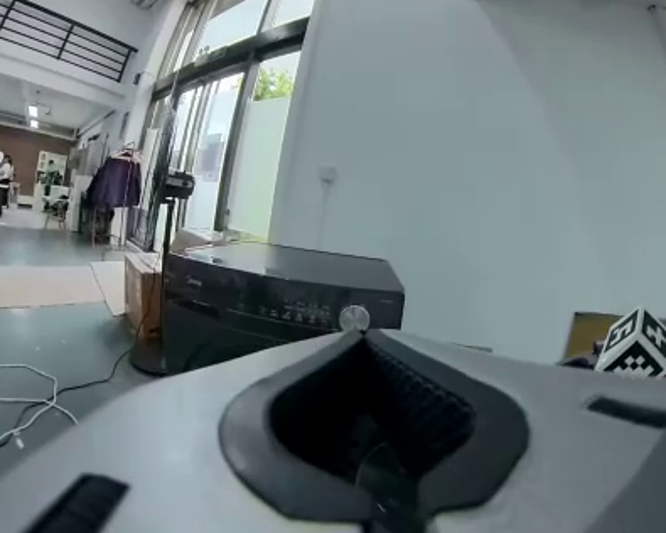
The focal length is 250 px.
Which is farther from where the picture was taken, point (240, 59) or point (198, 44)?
point (198, 44)

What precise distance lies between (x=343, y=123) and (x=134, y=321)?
1909 mm

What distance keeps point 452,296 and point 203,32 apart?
4.64 m

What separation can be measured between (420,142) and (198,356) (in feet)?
4.12

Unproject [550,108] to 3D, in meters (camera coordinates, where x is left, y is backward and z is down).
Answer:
(-1.008, -0.779, -0.679)

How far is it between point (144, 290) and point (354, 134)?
159.4 centimetres

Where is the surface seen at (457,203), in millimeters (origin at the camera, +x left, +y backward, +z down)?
(-583, -1079, -279)

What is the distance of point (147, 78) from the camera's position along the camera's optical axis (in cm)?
305.7

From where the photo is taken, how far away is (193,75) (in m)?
2.52

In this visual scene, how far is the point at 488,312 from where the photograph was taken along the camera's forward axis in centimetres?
108.4

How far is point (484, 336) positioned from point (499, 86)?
4.006ft

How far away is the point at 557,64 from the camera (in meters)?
0.70

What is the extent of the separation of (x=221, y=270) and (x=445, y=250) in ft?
3.18

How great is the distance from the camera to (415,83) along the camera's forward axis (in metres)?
1.07

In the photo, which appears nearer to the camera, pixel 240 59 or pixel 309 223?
pixel 309 223

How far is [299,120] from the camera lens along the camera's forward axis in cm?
145.7

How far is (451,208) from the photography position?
1.10m

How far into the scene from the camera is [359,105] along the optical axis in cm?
124.6

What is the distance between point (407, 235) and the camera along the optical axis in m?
1.22

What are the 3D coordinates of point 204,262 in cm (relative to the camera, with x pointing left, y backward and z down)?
(30.6, -59.3, -0.1)

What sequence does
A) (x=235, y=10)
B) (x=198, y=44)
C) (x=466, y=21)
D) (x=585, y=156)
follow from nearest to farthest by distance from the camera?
(x=585, y=156) → (x=466, y=21) → (x=235, y=10) → (x=198, y=44)

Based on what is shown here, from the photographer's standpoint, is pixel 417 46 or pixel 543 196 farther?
pixel 417 46

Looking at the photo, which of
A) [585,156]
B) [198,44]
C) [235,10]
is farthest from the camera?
[198,44]
